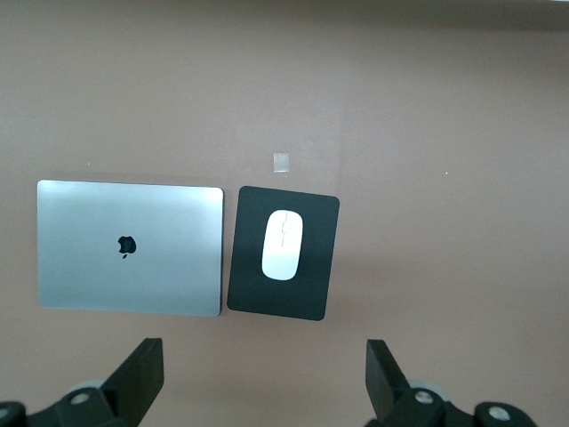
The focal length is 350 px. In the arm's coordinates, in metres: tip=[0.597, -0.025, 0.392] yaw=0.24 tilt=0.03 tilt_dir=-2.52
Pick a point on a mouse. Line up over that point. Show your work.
Mouse: at (283, 233)
Going straight down, the gripper lands at: (289, 231)
Error right in the picture ~ -0.010 m
Error up in the picture ~ -0.004 m
Picture right, in the arm's axes = (cos(yaw), sin(yaw)) = (cos(0.24), sin(0.24)) = (0.971, 0.238)
Picture up, in the arm's axes = (-sin(yaw), cos(yaw)) = (-0.238, 0.971)
Move = error right * picture right + error up * picture up = -0.010 * (0.971, 0.238) + (-0.004) * (-0.238, 0.971) = (-0.009, -0.006) m
Goal = tip + move = (0.597, -0.025) + (-0.009, -0.006) = (0.588, -0.031) m
Length of the move = sqrt((-0.009)**2 + (-0.006)**2) = 0.011 m
Lined up before moving (within 0.02 m)? 0.011 < 0.02, so yes
